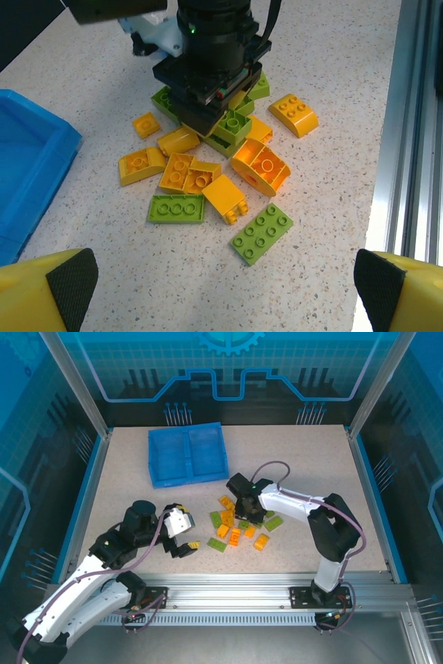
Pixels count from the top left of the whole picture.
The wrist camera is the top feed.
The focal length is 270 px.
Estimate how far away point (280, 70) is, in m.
0.41
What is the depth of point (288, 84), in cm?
38.8
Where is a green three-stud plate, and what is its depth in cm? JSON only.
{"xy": [175, 208], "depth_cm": 31.3}
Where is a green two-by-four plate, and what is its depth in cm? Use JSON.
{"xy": [261, 234], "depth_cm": 27.9}
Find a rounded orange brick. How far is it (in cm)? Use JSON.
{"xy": [294, 114], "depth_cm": 33.3}
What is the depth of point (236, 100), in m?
0.30
